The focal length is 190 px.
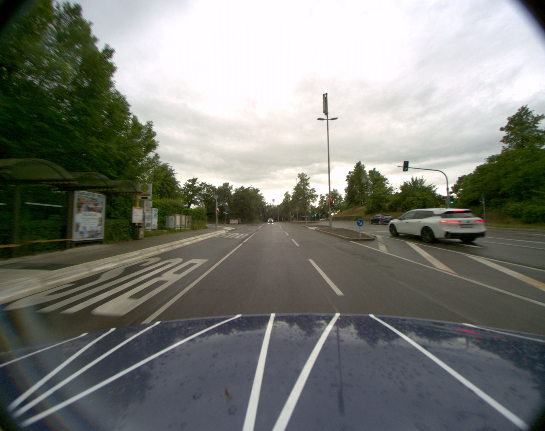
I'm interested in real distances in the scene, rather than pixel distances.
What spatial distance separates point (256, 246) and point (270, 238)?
351 centimetres

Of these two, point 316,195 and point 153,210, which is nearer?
point 153,210

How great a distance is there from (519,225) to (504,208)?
2904mm

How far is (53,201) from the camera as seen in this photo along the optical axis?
7649 millimetres

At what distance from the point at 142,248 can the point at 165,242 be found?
1892 mm

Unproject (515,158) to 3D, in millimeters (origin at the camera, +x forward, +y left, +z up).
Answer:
(19299, -24440, 5899)

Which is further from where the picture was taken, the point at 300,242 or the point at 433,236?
the point at 300,242

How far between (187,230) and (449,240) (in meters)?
18.2

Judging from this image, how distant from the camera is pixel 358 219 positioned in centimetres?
4765

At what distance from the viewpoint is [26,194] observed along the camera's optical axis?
688 centimetres

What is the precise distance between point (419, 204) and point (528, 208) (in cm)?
1276

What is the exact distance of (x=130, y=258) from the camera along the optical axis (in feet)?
22.5

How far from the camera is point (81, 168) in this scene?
7227 millimetres

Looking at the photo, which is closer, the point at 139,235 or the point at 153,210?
the point at 139,235

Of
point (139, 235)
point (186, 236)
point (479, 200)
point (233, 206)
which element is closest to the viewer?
point (139, 235)

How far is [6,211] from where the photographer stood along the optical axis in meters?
6.42

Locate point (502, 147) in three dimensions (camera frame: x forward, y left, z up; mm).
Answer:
(31532, -37743, 11459)

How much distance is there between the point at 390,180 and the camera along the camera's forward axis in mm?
57385

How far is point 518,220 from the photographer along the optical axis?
16.6m

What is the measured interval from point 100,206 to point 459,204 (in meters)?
37.9

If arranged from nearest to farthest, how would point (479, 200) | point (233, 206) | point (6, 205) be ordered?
point (6, 205)
point (479, 200)
point (233, 206)

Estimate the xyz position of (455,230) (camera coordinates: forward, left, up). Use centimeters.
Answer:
(829, -788, -56)

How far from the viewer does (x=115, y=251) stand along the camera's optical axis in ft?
25.7
